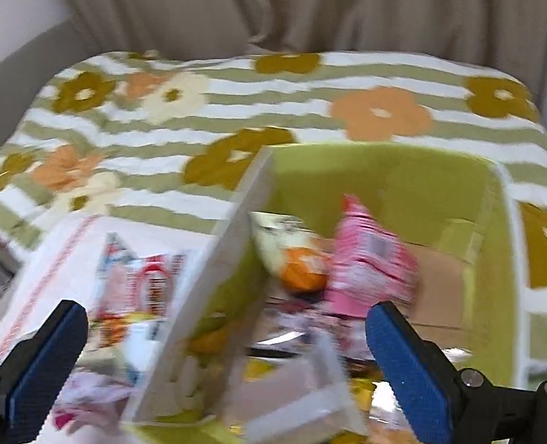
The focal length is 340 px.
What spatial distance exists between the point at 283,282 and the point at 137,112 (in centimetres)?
109.7

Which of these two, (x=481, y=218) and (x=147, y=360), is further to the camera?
(x=481, y=218)

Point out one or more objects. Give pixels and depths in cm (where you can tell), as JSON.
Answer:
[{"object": "orange-and-white bag", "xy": [290, 252], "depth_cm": 29.7}, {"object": "green-striped flowered blanket", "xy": [279, 108], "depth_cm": 98.7}, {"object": "lime-green cardboard box", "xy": [390, 174], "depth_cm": 34.7}, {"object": "pink pack", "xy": [368, 258], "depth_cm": 28.7}, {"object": "clear wrapped block", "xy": [301, 413]}]

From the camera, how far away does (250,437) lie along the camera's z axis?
0.726 feet

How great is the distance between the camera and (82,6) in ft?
4.30

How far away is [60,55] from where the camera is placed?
1.31 m

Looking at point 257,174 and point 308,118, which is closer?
point 257,174

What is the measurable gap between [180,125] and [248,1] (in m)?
0.68

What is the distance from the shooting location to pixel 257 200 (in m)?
0.34

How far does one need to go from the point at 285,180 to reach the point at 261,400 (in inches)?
9.00

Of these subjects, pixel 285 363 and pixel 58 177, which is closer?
pixel 285 363

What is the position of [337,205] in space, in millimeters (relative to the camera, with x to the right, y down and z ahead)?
(73, -18, 383)

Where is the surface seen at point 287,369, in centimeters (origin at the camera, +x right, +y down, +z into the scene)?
(1.3, 11.0, 23.9)

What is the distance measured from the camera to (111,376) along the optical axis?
27.9 centimetres

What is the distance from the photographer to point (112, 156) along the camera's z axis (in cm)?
100.2

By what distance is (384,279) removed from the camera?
0.28 m

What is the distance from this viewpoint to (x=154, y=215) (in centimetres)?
75.1

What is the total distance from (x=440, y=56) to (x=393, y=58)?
304 mm
